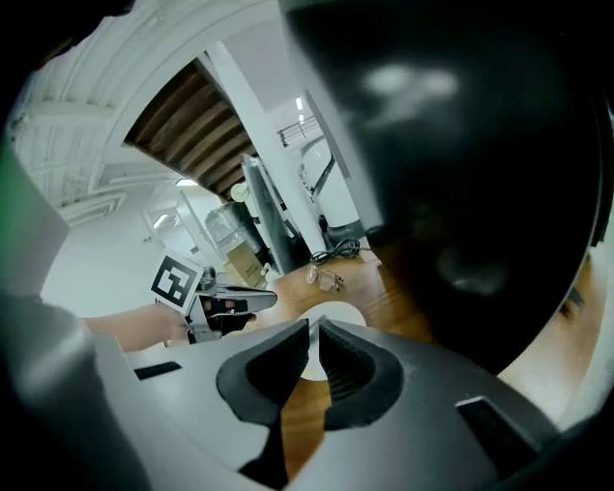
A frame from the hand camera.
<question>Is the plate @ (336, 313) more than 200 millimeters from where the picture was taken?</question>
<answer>Yes</answer>
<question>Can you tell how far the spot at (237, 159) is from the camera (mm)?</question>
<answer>Around 3030 millimeters</answer>
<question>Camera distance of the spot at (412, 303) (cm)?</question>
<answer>Around 29.7 centimeters</answer>
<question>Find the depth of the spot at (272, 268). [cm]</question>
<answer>Around 257.7 centimeters</answer>
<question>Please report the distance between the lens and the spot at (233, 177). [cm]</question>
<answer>Around 343.9 centimeters</answer>
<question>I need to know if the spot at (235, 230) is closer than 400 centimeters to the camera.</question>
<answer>Yes</answer>
